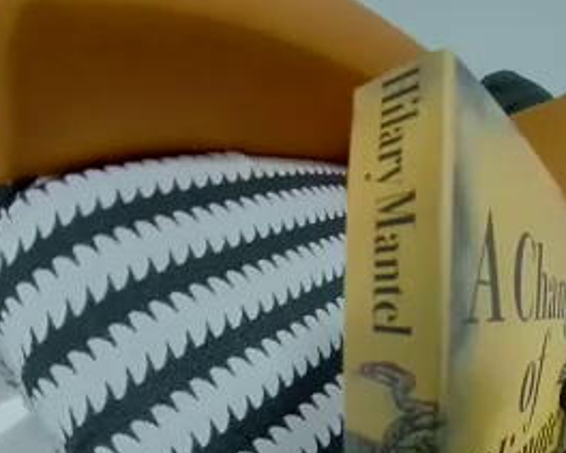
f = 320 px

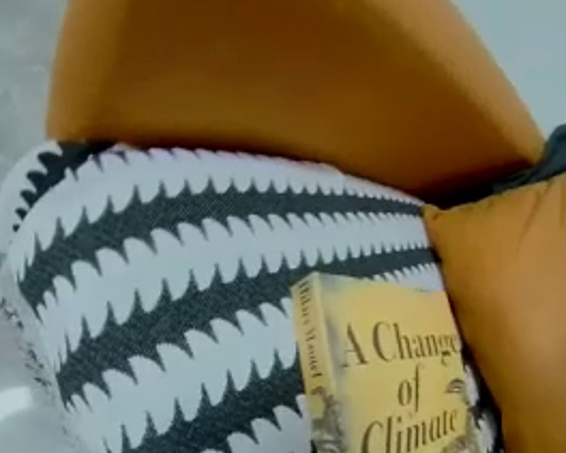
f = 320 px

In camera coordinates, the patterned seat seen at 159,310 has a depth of 19 cm.
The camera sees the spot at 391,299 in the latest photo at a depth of 23 cm.
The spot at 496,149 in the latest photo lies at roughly 33 cm from the camera.
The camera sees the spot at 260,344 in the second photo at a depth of 20 cm.
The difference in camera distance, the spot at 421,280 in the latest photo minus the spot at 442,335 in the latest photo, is 8 cm.
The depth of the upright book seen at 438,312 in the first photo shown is 6 cm.
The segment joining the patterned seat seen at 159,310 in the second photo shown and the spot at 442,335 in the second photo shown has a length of 22 cm.
